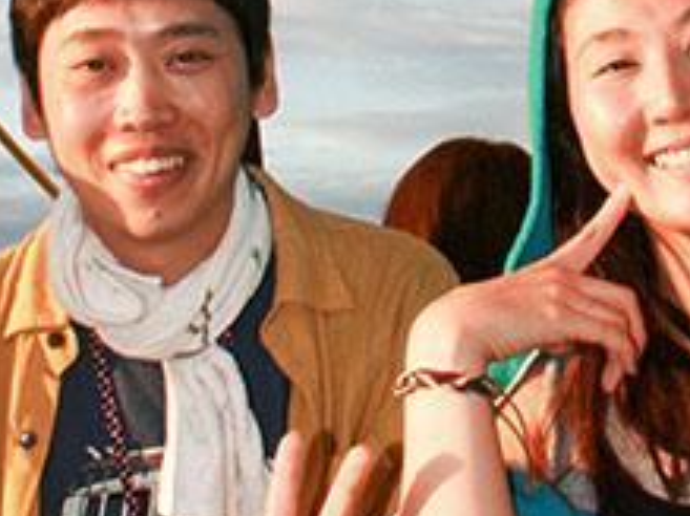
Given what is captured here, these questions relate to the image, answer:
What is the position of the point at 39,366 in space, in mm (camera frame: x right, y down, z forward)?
(-271, 97, 2049)

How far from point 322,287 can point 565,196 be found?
28 cm

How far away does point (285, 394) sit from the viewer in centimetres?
202

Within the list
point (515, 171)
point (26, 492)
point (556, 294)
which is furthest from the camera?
point (515, 171)

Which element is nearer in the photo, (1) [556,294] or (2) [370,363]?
(1) [556,294]

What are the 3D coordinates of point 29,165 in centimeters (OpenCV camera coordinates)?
(-44, -13, 319)

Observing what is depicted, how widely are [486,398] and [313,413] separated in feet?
1.21

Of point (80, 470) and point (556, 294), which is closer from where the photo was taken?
point (556, 294)

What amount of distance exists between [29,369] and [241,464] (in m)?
0.22

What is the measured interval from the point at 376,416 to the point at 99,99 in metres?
0.38

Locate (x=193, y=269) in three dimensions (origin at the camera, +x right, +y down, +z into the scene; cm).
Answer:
(-14, 1, 208)

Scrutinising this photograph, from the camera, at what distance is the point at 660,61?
5.70 feet

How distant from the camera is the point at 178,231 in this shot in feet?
6.69

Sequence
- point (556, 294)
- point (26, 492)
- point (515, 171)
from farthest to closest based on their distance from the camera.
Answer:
point (515, 171), point (26, 492), point (556, 294)

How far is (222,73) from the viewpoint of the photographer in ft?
6.69

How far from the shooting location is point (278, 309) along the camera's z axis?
2.05 metres

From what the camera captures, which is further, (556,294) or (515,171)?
(515,171)

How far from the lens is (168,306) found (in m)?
2.03

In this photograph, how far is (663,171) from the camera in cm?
174

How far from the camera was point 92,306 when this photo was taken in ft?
6.64

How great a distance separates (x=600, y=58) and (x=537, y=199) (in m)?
0.15

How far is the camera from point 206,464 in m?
1.97

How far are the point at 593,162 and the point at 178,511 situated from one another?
480 mm
